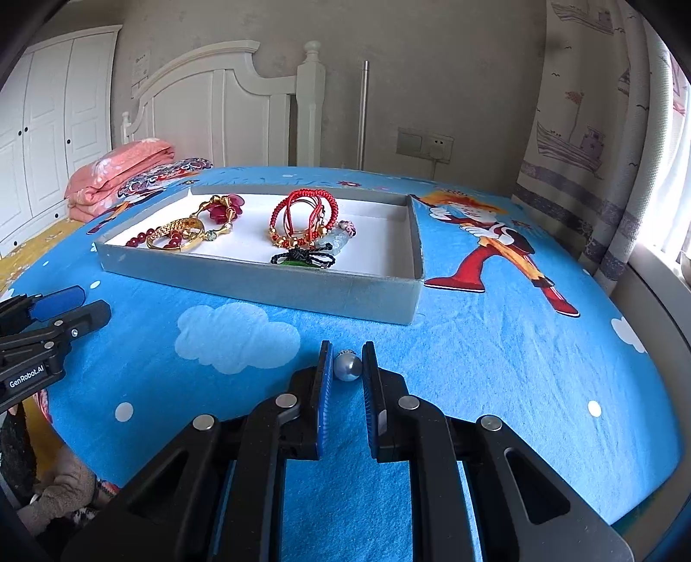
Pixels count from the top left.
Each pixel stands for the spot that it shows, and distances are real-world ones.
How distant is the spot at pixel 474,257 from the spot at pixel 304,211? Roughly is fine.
0.19 metres
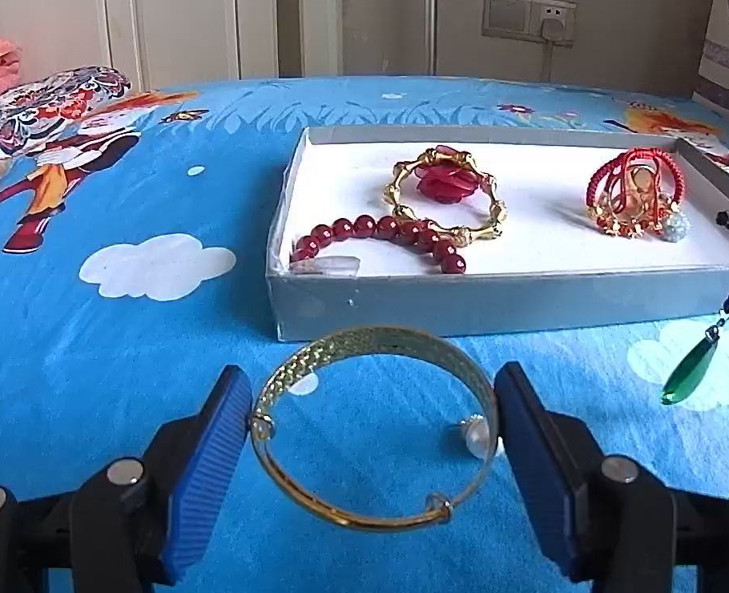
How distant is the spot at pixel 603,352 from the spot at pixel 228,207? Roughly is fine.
0.22 metres
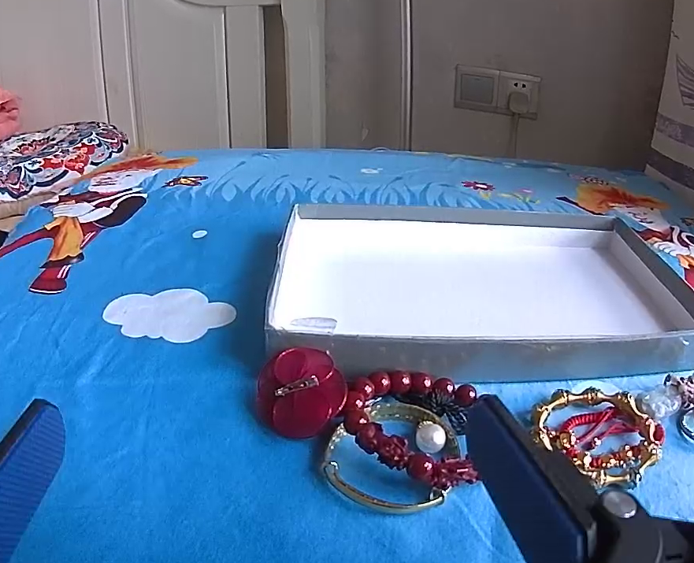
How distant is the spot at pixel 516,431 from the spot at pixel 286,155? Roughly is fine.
0.54 metres
